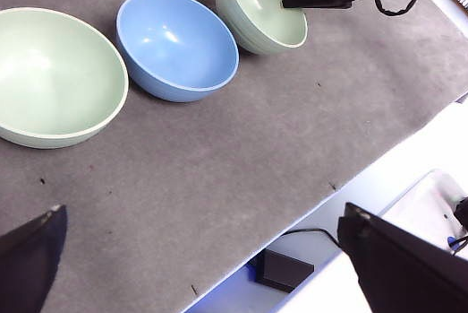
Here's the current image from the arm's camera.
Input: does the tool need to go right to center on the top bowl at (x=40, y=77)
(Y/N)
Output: N
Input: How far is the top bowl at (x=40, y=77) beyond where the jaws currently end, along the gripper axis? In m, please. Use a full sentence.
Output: Depth-wise, along the approach, the top bowl at (x=40, y=77) lies in front of the fingers by 0.283 meters.
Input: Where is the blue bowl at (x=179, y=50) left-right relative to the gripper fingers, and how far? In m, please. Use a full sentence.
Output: The TCP must translate sideways to align with the blue bowl at (x=179, y=50), by 0.032 meters left.
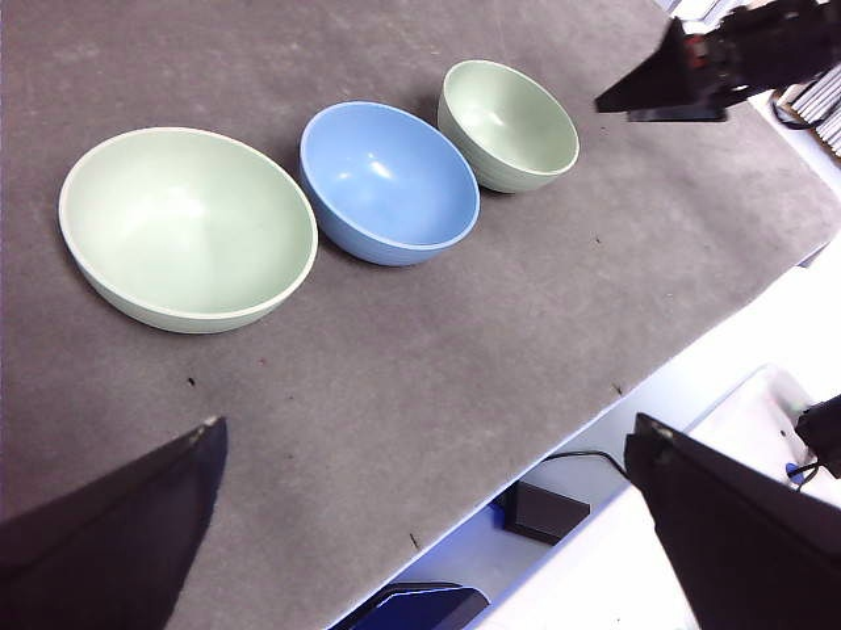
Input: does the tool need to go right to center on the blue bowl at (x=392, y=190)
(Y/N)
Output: N
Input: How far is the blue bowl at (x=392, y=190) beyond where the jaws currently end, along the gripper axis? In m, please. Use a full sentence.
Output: Depth-wise, along the approach, the blue bowl at (x=392, y=190) lies in front of the fingers by 0.383 meters.
